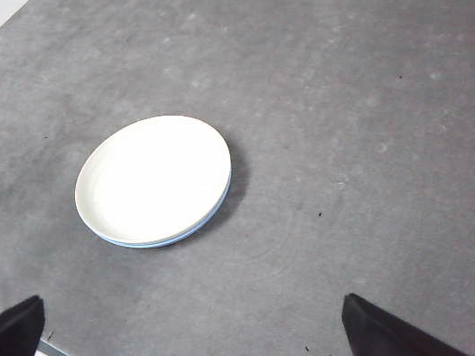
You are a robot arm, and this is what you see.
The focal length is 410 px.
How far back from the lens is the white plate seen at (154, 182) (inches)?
Around 20.8 inches.
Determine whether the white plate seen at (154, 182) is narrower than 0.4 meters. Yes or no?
yes
